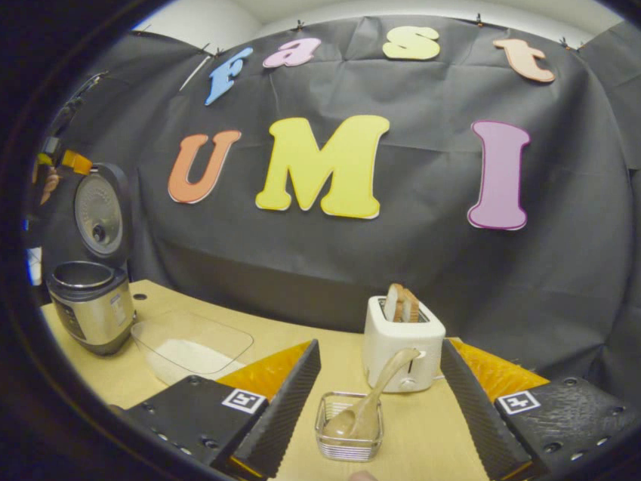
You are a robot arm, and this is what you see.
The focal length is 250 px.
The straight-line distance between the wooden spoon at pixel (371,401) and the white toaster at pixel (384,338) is twelve centimetres.
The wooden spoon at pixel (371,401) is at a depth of twenty-three centimetres.
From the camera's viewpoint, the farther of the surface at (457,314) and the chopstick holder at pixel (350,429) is the surface at (457,314).
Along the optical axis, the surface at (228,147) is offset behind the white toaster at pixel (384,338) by forty-one centimetres.
